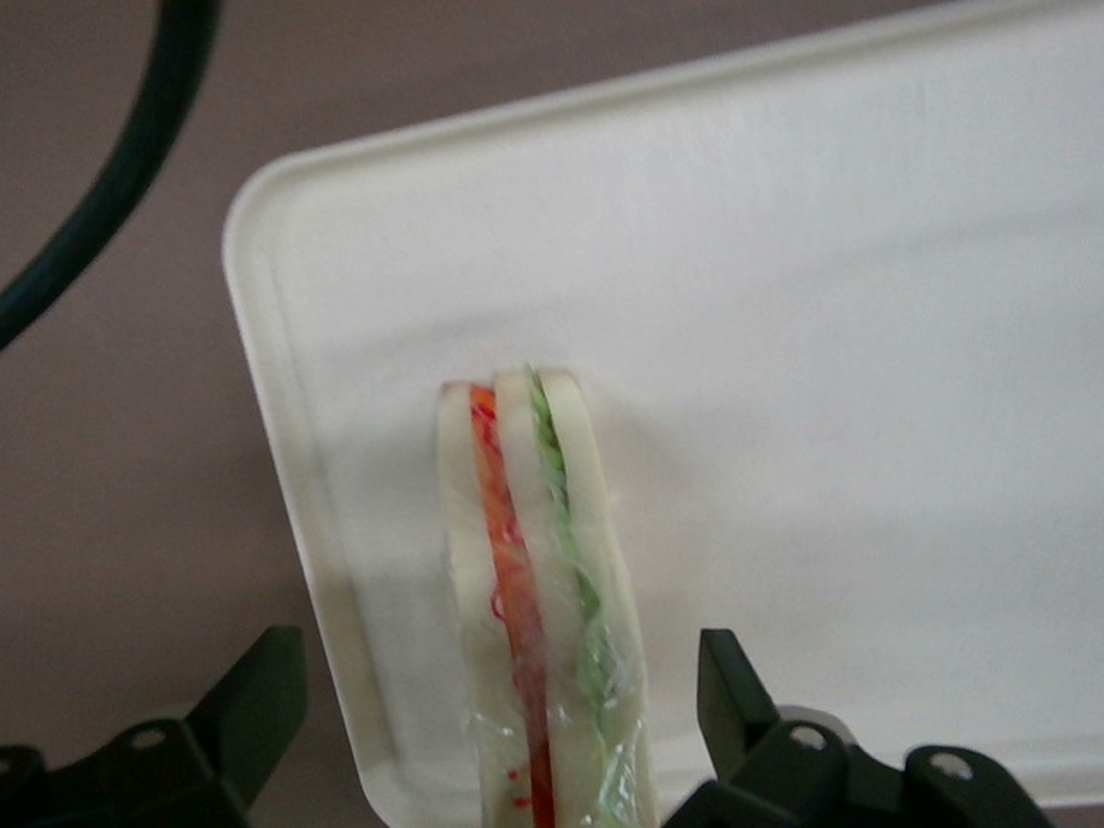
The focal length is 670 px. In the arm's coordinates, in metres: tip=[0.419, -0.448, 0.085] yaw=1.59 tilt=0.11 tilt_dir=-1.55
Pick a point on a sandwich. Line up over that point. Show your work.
Sandwich: at (537, 589)
Spot straight below the gripper: (516, 612)
Gap right in the image ≈ 0.006 m
Gap up in the image ≈ 0.006 m
Image right, in the arm's axes = (cos(yaw), sin(yaw)) = (cos(1.59), sin(1.59)) = (-0.019, 1.000)
Image up, in the arm's axes = (-sin(yaw), cos(yaw)) = (-1.000, -0.019)
Move = gap right * image right + gap up * image up = 0.006 * (-0.019, 1.000) + 0.006 * (-1.000, -0.019) = (-0.006, 0.006) m
Target = tip + move = (0.419, -0.448) + (-0.006, 0.006) = (0.413, -0.442) m
Distance to move = sqrt((-0.006)^2 + 0.006^2) = 0.008 m
Already lined up (within 0.02 m)? 0.008 < 0.02, so yes
